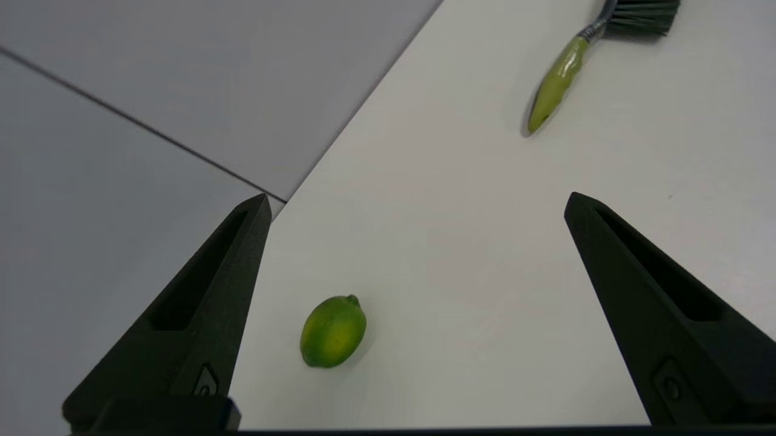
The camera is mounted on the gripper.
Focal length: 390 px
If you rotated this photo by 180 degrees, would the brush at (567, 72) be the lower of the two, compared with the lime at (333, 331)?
yes

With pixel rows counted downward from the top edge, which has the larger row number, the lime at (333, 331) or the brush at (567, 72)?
the lime

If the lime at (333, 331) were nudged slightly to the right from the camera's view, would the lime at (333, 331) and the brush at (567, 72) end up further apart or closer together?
closer together

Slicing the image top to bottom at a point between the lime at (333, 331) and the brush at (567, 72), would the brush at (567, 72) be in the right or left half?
right

